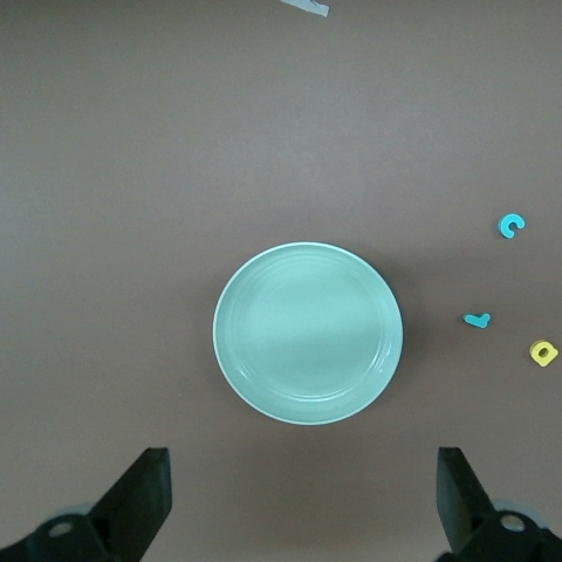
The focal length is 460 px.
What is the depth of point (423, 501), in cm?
53.5
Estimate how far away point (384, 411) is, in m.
0.514
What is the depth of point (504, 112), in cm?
45.1
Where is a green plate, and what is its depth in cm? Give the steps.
Location: (308, 324)
Opposite edges: (213, 333), (402, 333)
Apparent size = 402 - 213 = 189 px
Actual size ≈ 19.7 cm
Depth = focal length * actual size / apparent size = 460 * 19.7 / 189 = 47.9 cm
